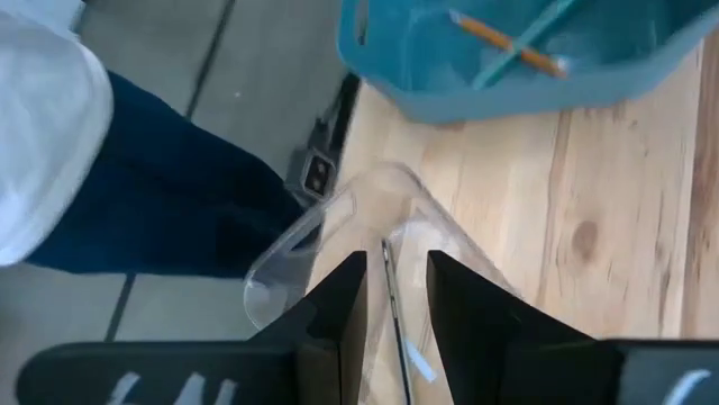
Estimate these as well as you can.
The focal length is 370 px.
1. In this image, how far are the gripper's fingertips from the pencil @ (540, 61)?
Approx. 12.8 inches
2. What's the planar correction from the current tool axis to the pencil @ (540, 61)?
Right by 6.2 inches / up by 2.4 inches
